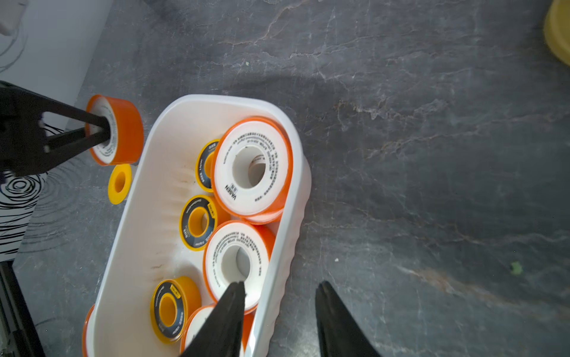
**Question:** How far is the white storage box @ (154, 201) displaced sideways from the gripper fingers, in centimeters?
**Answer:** 12.9 cm left

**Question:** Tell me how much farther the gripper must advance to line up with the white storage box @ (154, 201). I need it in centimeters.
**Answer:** approximately 11.0 cm

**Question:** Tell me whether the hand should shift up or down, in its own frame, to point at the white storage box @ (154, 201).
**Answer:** down

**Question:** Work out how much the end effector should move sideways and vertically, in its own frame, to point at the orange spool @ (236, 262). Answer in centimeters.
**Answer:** 4.0 cm left, 6.0 cm down

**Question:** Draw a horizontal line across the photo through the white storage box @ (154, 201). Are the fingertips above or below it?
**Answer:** below

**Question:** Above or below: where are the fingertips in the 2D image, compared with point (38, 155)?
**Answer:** below

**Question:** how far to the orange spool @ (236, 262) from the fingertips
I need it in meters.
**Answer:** approximately 0.101 m

